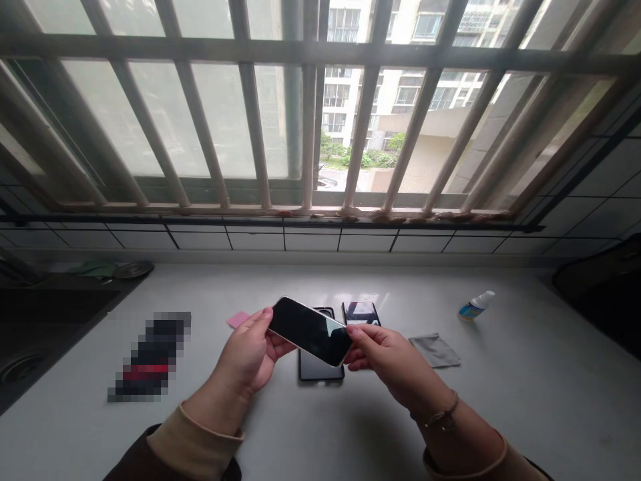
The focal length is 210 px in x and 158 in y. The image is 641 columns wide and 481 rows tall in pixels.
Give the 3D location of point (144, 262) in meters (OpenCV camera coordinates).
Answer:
(-0.514, 0.085, 0.601)

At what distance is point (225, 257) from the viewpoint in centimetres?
60.1

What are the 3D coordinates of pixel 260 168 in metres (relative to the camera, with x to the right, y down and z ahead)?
(-0.130, -0.206, 0.454)

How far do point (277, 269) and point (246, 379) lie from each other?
36.8 cm

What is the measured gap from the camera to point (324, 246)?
1.100 metres

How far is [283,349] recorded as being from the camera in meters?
0.336

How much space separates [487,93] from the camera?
1.257 feet

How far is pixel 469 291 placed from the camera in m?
0.581

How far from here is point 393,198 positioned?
0.521 metres

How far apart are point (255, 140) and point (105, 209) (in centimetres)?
44.1

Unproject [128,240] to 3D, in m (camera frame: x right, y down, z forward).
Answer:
(-0.701, 0.000, 0.750)

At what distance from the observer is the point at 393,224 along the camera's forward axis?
56.3 centimetres

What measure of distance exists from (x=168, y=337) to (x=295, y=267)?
34.1 centimetres

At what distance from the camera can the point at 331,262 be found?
0.619 m

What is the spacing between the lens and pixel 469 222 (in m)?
0.572

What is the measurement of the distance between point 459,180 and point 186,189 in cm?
84.4
